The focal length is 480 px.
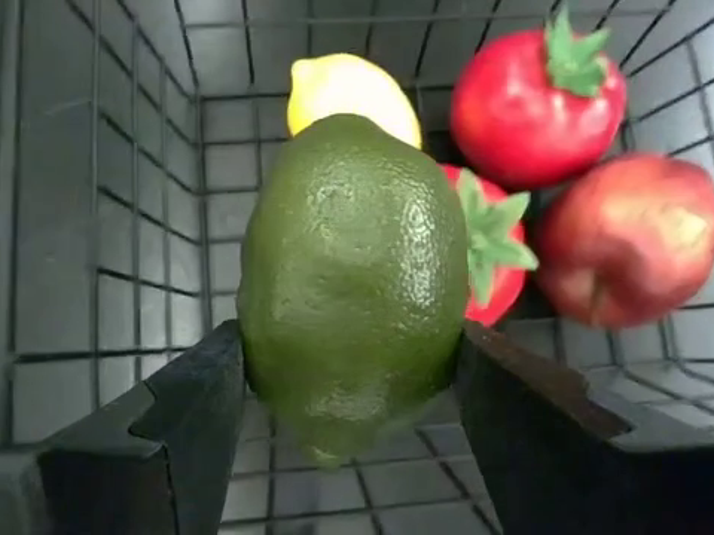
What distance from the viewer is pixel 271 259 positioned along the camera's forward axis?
0.096 meters

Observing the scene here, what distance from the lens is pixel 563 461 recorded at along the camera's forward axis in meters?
0.070

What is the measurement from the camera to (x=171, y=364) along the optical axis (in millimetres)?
79

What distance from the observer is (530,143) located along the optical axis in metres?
0.199

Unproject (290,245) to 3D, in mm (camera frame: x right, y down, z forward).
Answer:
(-13, -4, 94)

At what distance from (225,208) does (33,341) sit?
0.354 feet

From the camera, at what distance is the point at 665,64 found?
0.285m

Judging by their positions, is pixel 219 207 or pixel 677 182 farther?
pixel 219 207

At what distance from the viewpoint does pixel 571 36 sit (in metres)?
0.200

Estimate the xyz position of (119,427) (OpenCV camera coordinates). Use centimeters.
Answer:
(-3.0, 2.0, 5.9)

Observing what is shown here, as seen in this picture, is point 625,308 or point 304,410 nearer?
point 304,410

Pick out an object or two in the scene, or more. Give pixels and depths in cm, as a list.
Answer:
- green lime [353,283]: 9.3 cm

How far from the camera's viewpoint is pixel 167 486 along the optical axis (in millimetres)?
59

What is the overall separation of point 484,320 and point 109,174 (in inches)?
7.33

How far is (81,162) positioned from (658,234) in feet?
0.834

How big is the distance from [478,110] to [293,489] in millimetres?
184

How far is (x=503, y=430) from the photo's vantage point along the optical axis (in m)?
0.085

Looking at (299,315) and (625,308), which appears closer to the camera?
(299,315)
